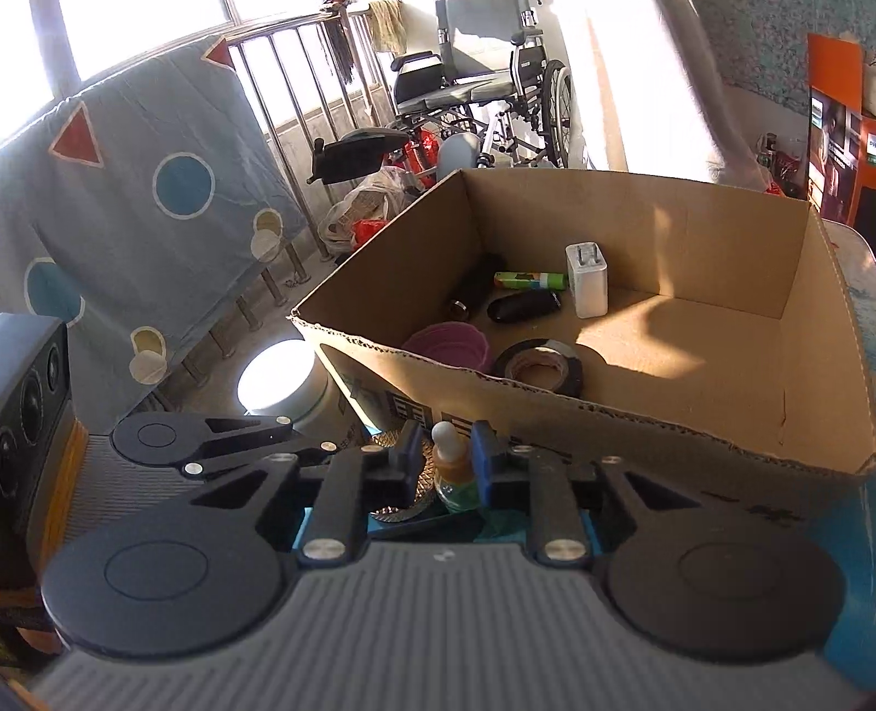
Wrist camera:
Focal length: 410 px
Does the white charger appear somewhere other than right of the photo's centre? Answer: no
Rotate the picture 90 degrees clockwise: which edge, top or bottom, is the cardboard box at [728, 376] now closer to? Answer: bottom
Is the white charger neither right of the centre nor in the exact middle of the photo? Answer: no
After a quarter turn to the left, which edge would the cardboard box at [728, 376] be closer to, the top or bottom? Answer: top
